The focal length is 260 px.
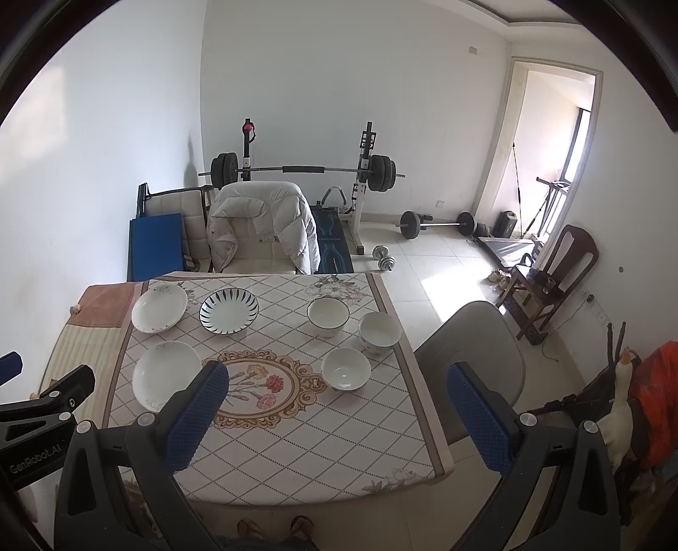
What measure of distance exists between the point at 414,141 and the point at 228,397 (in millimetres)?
2587

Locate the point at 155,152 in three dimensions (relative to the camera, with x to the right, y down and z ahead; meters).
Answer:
(-1.135, -0.849, 1.185)

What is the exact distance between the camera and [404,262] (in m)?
2.285

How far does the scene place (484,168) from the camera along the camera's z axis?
7.974ft

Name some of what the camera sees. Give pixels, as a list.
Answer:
- grey chair (470,360)

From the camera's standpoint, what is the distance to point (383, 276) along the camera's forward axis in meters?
2.092

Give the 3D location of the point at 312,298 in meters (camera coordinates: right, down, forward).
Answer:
(-0.077, 0.031, 0.828)

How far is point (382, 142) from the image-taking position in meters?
2.198

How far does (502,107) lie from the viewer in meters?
1.893

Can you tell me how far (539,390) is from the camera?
1352 millimetres

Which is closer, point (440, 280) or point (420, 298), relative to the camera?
point (420, 298)

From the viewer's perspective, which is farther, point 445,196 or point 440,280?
point 445,196

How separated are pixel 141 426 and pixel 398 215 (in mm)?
2931

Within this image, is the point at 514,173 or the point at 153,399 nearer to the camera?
the point at 153,399

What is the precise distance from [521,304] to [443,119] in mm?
1928

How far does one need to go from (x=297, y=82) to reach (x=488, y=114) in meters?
1.969

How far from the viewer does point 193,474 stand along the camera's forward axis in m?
0.391

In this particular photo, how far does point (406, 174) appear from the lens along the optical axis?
8.033 ft
